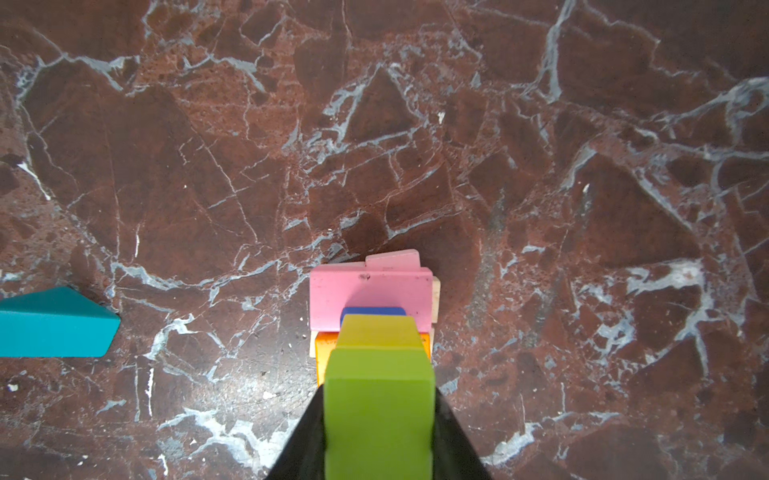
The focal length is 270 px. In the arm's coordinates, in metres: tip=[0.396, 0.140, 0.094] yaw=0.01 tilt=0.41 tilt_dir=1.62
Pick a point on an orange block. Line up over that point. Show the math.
Orange block: pixel (327, 337)
Spot straight below the gripper: (372, 396)
Offset right in the image ≈ -0.023 m
Offset up in the image ≈ 0.002 m
Image right, in the arm's axes = (cos(yaw), sin(yaw)) = (cos(0.01), sin(0.01)) = (1.000, 0.010)
Image up, in the arm's axes = (-sin(yaw), cos(yaw)) = (-0.010, 1.000)
Move = offset right * image right + offset up * image up = -0.023 * (1.000, 0.010) + 0.002 * (-0.010, 1.000) = (-0.023, 0.002) m
Target = tip + move = (0.396, 0.140) + (-0.023, 0.002) = (0.373, 0.142) m
Length of the move = sqrt((-0.023)^2 + 0.002^2) = 0.023 m
Lined up already (within 0.02 m)? 0.023 >= 0.02, so no
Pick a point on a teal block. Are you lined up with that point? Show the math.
Teal block: pixel (57, 319)
Spot straight below the gripper: (372, 396)
Offset right in the image ≈ -0.186 m
Offset up in the image ≈ 0.004 m
Image right, in the arm's axes = (cos(yaw), sin(yaw)) = (cos(0.01), sin(0.01)) = (1.000, 0.010)
Image up, in the arm's axes = (-sin(yaw), cos(yaw)) = (-0.010, 1.000)
Move = offset right * image right + offset up * image up = -0.186 * (1.000, 0.010) + 0.004 * (-0.010, 1.000) = (-0.186, 0.002) m
Target = tip + move = (0.396, 0.140) + (-0.186, 0.002) = (0.210, 0.142) m
Length of the move = sqrt((-0.186)^2 + 0.002^2) = 0.186 m
Lined up (within 0.02 m)? 0.186 >= 0.02, so no
